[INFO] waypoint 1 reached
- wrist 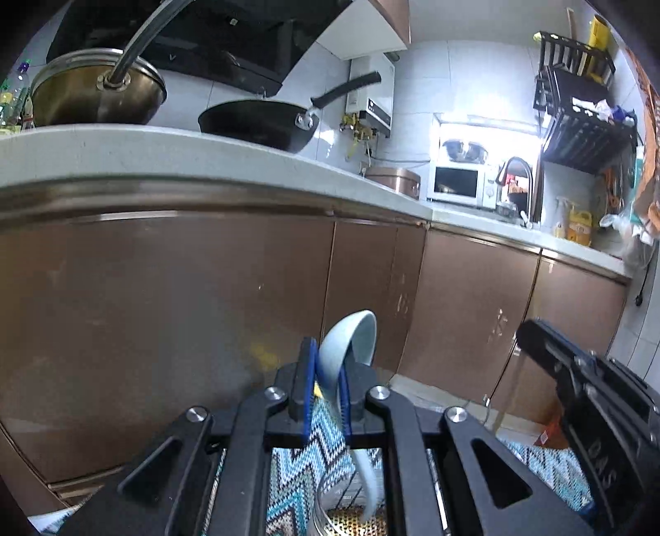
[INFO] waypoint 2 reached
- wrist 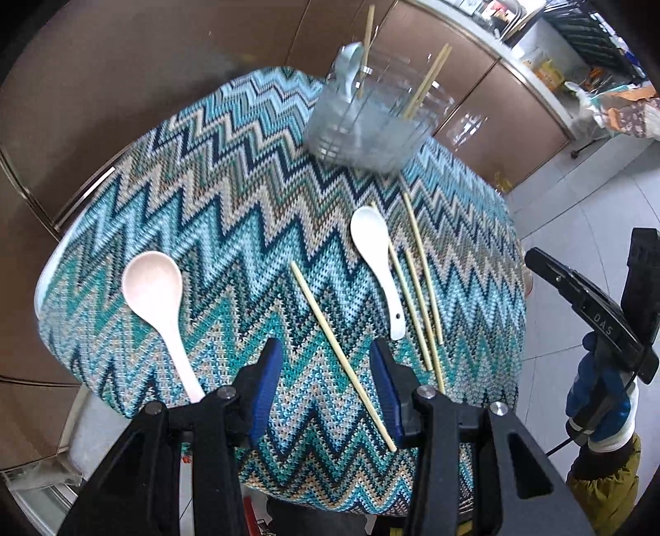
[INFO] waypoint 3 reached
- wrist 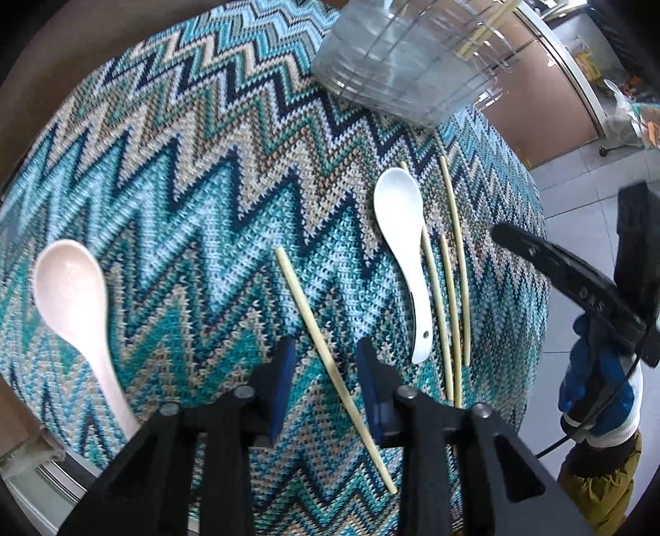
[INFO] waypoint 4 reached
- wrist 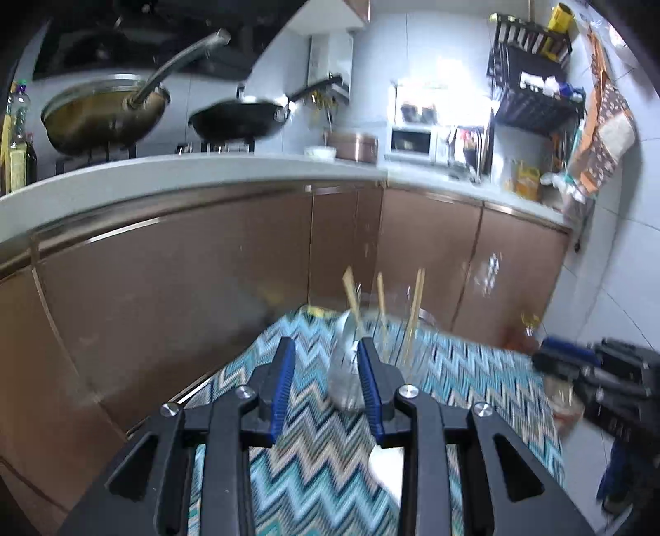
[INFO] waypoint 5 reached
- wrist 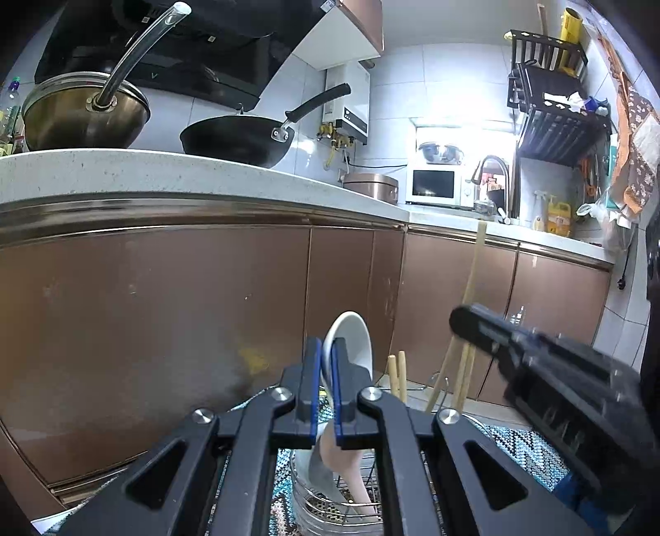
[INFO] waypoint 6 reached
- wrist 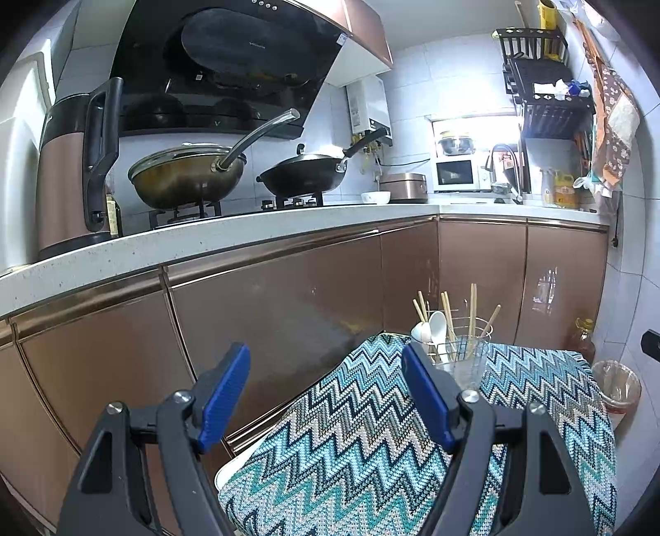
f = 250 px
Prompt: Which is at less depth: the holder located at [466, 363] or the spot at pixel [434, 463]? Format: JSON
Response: {"estimate": "spot at pixel [434, 463]"}

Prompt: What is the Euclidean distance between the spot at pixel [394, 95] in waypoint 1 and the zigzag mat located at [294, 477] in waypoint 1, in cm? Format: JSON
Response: {"estimate_cm": 194.5}

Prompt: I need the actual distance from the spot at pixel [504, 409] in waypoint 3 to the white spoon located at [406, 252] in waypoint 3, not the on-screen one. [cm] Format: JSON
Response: {"estimate_cm": 22.1}

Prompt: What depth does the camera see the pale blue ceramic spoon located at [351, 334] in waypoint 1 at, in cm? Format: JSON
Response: {"estimate_cm": 10.9}

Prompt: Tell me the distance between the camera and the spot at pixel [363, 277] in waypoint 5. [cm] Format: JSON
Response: {"estimate_cm": 68.8}

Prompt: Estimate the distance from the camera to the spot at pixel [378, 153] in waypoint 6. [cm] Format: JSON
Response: {"estimate_cm": 170.8}

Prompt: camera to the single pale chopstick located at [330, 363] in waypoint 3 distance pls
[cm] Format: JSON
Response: {"estimate_cm": 13.5}

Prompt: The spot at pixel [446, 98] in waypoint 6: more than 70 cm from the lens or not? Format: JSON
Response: {"estimate": true}

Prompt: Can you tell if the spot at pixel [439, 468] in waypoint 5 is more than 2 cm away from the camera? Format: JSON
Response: {"estimate": true}

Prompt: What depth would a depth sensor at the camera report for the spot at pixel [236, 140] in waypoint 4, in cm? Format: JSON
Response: {"estimate_cm": 63.5}

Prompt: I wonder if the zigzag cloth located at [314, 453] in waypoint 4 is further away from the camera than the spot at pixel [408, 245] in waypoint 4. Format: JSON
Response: {"estimate": false}

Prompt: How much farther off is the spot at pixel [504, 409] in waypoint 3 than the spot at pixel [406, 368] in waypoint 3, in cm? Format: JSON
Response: {"estimate_cm": 4.4}

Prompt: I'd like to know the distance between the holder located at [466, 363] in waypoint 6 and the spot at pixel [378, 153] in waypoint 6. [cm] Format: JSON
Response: {"estimate_cm": 173.3}

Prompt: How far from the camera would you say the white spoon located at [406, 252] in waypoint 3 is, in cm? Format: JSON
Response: {"estimate_cm": 16.4}

